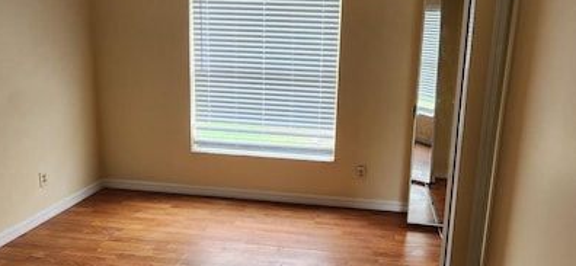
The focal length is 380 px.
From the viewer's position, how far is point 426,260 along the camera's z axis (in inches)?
97.2

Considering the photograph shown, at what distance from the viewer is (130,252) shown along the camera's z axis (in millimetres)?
2614

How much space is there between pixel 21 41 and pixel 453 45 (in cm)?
293

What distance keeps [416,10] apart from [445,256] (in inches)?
73.2

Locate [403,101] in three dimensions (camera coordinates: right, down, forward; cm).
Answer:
(93, -26, 293)

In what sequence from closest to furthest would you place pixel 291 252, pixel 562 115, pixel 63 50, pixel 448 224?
pixel 562 115 < pixel 448 224 < pixel 291 252 < pixel 63 50

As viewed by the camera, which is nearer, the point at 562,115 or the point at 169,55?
the point at 562,115

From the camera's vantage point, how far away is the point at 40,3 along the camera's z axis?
277 cm

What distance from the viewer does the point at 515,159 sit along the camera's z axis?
139 centimetres

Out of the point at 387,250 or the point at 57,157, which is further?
the point at 57,157

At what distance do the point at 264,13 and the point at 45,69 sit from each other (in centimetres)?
165

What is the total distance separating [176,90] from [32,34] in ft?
3.43

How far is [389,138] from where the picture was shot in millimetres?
3040

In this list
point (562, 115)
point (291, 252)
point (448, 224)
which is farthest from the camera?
point (291, 252)

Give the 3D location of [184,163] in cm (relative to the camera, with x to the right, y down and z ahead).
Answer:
(-90, 26, 346)

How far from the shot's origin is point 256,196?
3.40 metres

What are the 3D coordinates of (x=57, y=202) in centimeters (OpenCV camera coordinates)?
(-179, 54, 317)

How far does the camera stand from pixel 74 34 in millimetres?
3117

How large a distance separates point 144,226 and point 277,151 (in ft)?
3.79

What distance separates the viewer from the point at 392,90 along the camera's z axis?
9.61ft

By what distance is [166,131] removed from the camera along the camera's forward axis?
341cm

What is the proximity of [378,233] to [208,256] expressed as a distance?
1.22m
